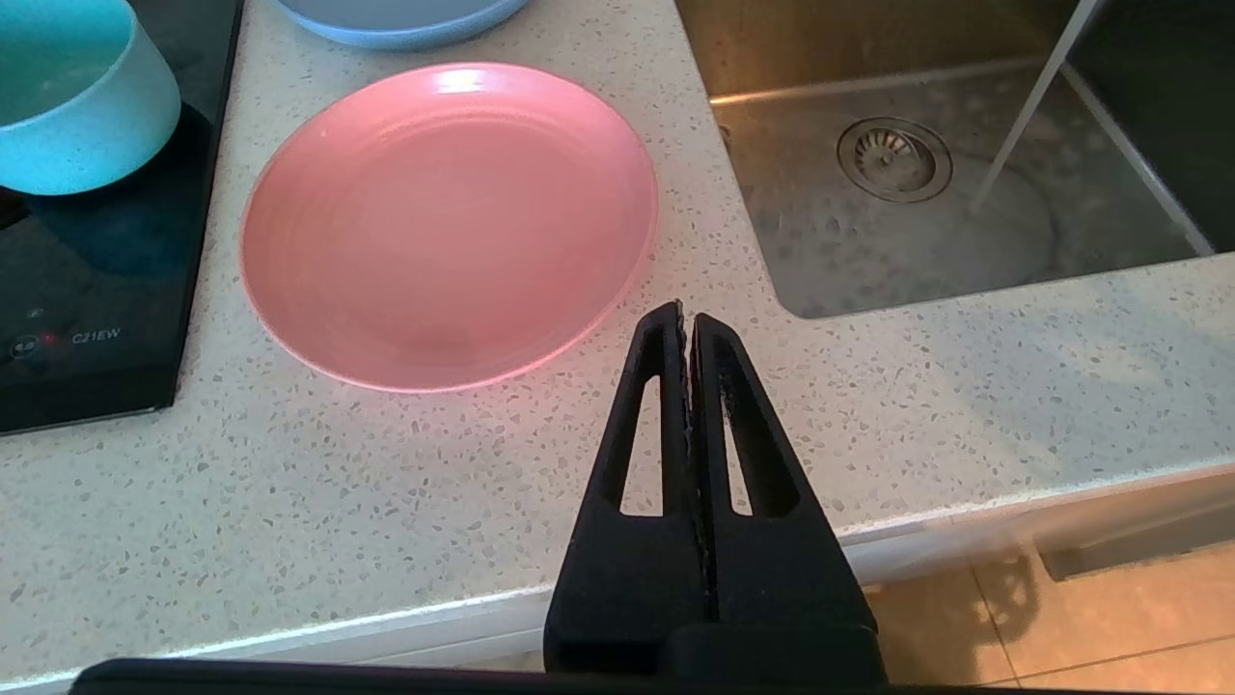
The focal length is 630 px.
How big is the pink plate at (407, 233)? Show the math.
True size ≈ 20.6 cm
Edges: (241, 263), (656, 190)
Size in the image = √((656 - 241)² + (263 - 190)²) = 421 px
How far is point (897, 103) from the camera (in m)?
0.661
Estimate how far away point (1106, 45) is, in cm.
63.7
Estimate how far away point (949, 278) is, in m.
0.570
